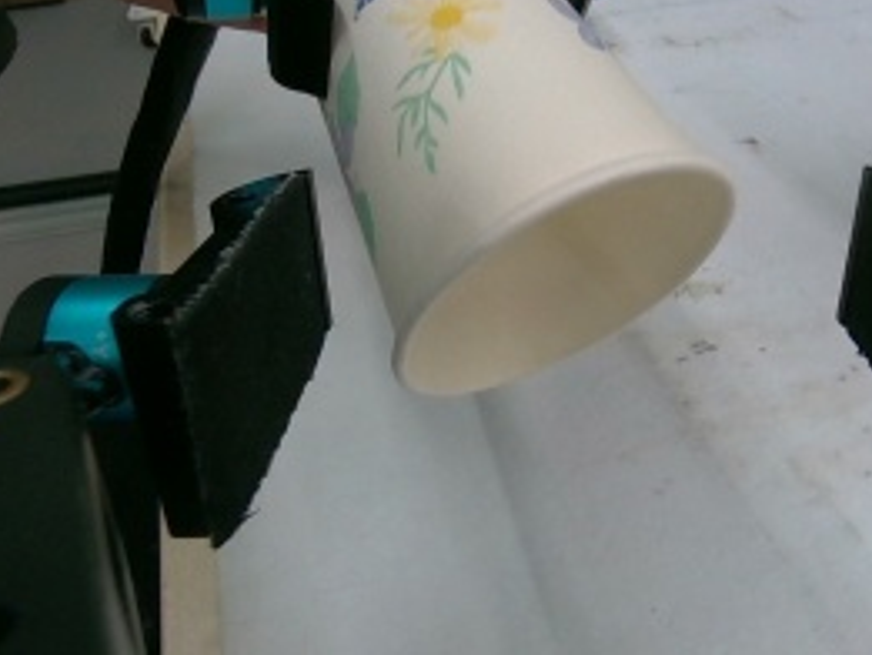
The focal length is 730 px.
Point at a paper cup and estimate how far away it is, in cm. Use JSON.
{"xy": [546, 202], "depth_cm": 10.4}
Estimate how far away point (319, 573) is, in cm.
19.1
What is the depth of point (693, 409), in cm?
23.3
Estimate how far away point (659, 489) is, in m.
0.210
